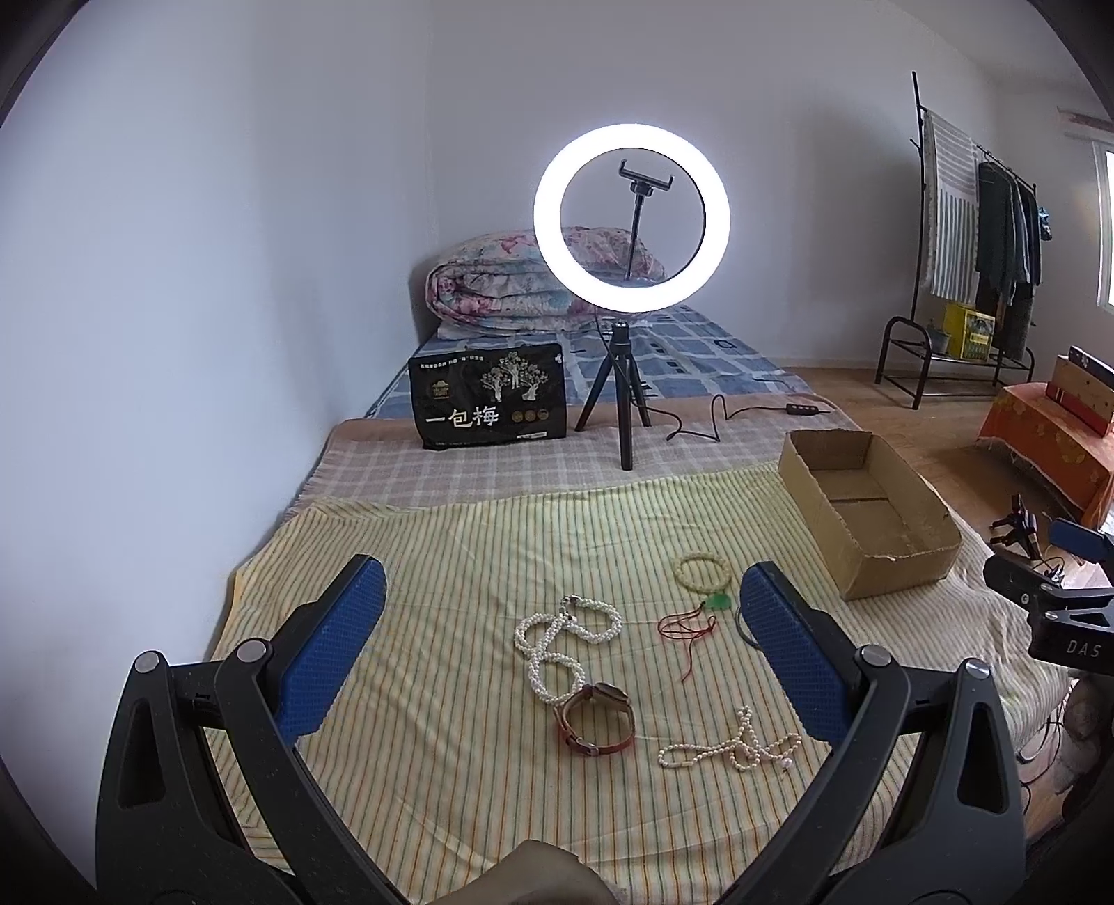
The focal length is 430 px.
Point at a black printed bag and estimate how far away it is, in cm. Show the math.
Position in the image: (488, 404)
Edges: (410, 404), (564, 389)
Span in pixels = √((564 - 410)² + (404 - 389)²) = 155 px
Physical span ≈ 23.5 cm
Distance = focal length · physical span / span in pixels = 430 · 23.5 / 155 = 65.2 cm
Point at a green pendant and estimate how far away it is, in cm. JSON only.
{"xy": [718, 602], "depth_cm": 37.2}
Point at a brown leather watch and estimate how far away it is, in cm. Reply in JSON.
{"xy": [596, 718], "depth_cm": 28.0}
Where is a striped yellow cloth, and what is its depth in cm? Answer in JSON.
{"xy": [453, 557], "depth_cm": 44.2}
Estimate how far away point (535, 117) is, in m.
1.37
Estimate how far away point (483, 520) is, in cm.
49.7
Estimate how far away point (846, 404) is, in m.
1.54
